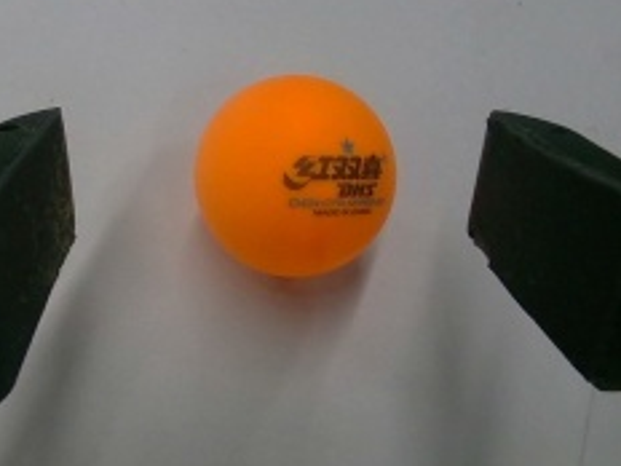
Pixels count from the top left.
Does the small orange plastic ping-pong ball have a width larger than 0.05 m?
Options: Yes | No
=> No
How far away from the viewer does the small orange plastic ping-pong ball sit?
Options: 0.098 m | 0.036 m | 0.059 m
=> 0.098 m
